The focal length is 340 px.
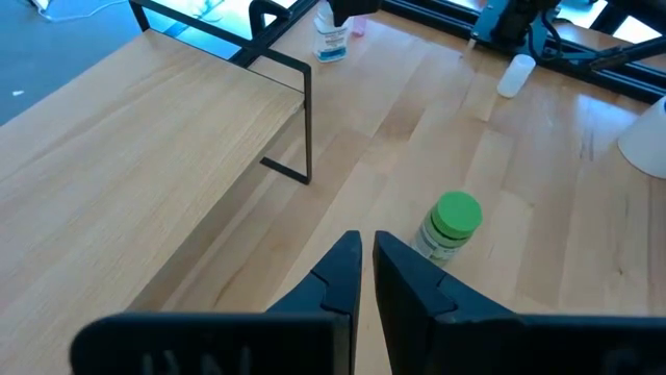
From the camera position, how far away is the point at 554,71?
0.618 m

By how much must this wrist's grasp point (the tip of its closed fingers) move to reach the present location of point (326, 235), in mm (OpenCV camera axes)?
(-22, 35, 297)

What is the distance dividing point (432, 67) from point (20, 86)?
1771mm

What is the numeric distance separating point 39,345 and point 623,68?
86.9 cm

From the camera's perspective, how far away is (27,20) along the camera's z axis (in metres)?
1.677

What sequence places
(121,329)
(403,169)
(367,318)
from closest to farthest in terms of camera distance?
(121,329) → (367,318) → (403,169)

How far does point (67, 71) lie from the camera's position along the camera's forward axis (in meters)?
1.512

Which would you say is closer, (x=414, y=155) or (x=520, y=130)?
(x=414, y=155)

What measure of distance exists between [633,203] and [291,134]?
49.2 cm

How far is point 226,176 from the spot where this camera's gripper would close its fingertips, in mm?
185

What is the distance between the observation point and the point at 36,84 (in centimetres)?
145.8

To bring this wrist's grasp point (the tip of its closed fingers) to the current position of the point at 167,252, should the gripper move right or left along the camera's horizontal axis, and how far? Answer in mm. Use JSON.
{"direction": "left", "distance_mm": 126}

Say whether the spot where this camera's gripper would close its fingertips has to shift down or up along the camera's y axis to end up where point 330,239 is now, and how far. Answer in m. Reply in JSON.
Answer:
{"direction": "down", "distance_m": 0.039}

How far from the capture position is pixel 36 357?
0.190 m

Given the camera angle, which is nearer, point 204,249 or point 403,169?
point 204,249

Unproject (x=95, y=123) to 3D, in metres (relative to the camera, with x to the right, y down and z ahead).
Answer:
(-0.202, -0.056, 0.280)

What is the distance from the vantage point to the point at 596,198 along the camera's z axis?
468 millimetres

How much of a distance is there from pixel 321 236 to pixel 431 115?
0.901 ft

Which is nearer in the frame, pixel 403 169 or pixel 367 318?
pixel 367 318

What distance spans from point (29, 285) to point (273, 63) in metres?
0.463

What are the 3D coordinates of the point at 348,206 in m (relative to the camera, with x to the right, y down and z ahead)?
(0.016, 0.020, 0.431)

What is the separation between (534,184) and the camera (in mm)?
473

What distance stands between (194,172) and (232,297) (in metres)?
0.159

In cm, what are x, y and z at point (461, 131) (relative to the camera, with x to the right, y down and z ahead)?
(19.4, -9.1, 51.8)

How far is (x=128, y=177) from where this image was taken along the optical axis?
10.15 inches

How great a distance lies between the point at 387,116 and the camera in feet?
1.719

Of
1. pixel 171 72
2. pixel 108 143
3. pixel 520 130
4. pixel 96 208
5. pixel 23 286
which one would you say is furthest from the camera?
pixel 520 130
